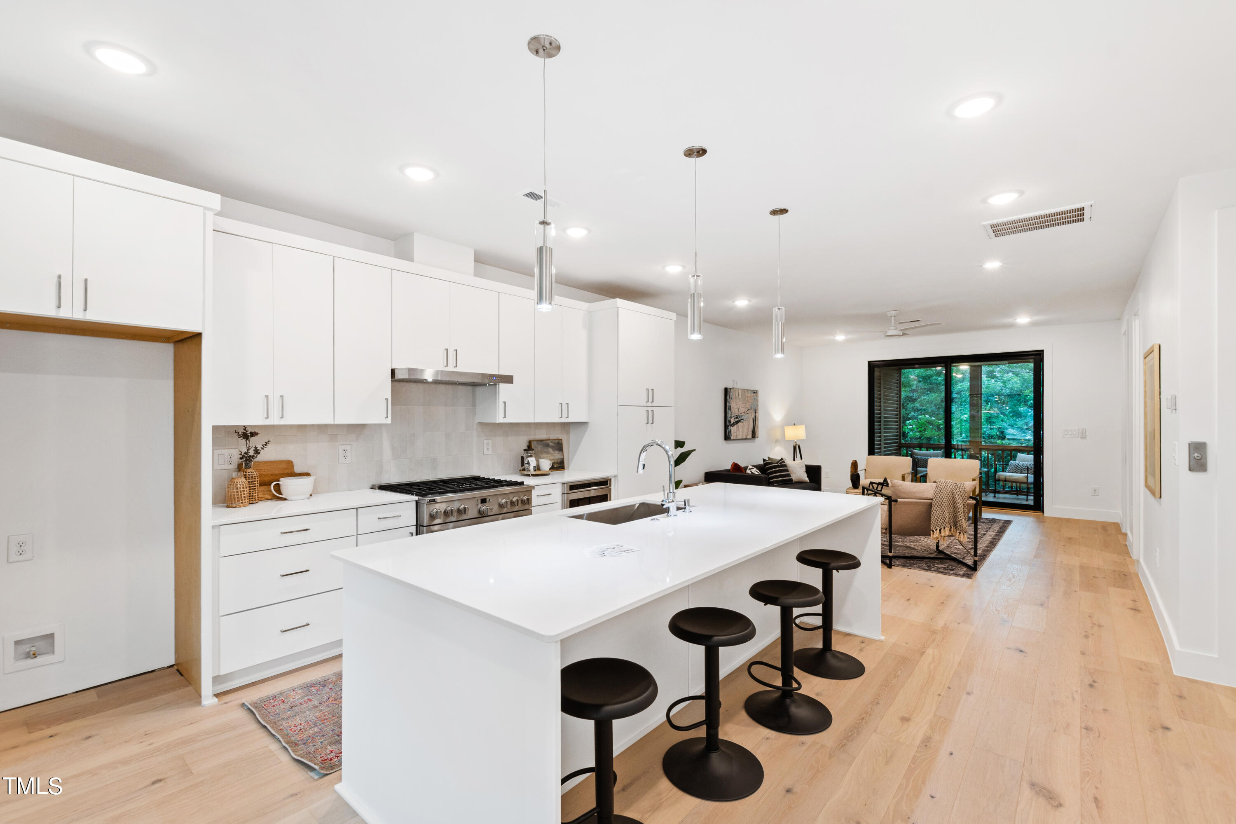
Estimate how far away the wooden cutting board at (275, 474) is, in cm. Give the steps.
Opposite edges: (258, 474), (311, 474)
Actual size ≈ 30.4 cm
Size in pixels = 311 - 258 = 53 px
Focal length ≈ 580 px
Depth = focal length × actual size / size in pixels = 580 × 30.4 / 53 = 332.7 cm
